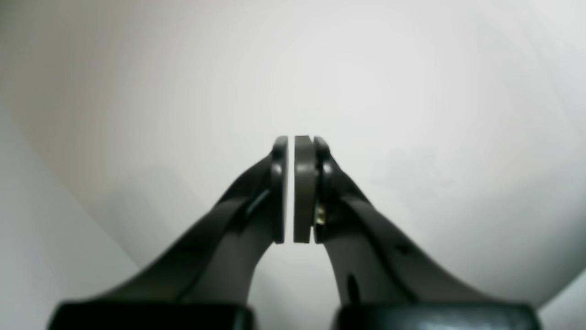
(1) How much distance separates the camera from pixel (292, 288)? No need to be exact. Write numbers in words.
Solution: Five hundred seventy-two millimetres
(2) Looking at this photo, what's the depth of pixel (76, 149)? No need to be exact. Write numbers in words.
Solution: Five hundred ninety-five millimetres
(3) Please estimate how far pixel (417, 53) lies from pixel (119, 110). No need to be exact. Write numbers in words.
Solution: Six hundred seventy-five millimetres
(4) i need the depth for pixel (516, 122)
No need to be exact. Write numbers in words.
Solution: Five hundred twelve millimetres
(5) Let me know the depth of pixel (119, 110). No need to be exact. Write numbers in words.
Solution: Five hundred seventy-four millimetres
